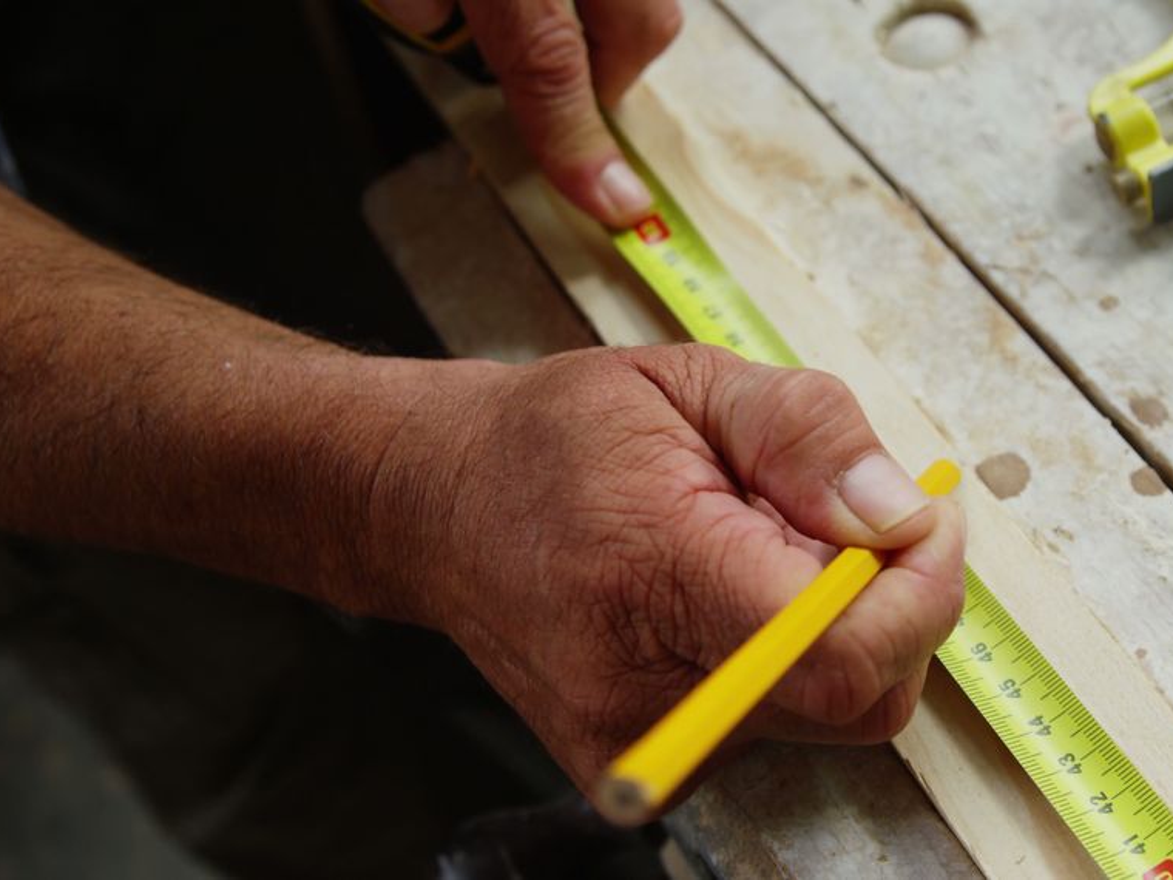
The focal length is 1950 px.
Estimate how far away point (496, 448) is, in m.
0.388
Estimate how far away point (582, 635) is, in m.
0.370
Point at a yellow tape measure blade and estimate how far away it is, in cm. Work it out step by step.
Pixel: (696, 280)
Opposite edges: (627, 153), (775, 365)
Size in pixels = √((775 - 627)² + (365 - 153)²) = 259 px
True size ≈ 6.0 cm
Depth = focal length · true size / size in pixels = 1950 · 6.0 / 259 = 45.2 cm
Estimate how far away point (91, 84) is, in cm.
60.3
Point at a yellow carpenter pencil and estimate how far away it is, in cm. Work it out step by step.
Pixel: (740, 683)
Opposite edges: (607, 815), (954, 465)
Size in pixels = √((954 - 607)² + (815 - 465)²) = 493 px
True size ≈ 8.0 cm
Depth = focal length · true size / size in pixels = 1950 · 8.0 / 493 = 31.6 cm
